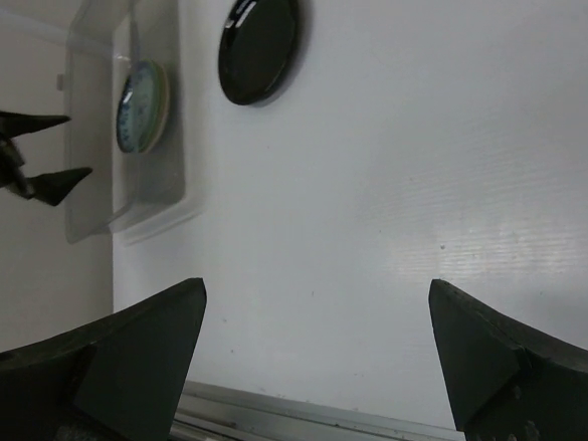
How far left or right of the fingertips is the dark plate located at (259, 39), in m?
About 0.081 meters left, I think.
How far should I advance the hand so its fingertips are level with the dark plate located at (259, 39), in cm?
About 39.5 centimeters.
